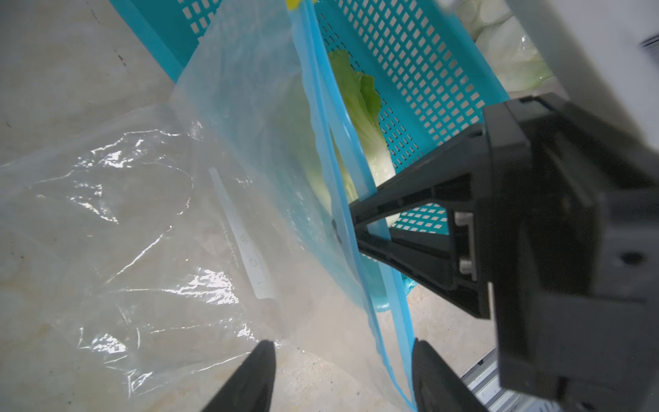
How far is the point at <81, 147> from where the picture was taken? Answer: 244 millimetres.
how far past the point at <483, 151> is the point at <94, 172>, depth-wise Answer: 174 millimetres.
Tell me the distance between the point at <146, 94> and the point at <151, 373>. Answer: 287 millimetres.
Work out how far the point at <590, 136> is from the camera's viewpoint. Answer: 62 millimetres.
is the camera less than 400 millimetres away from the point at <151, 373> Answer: Yes.
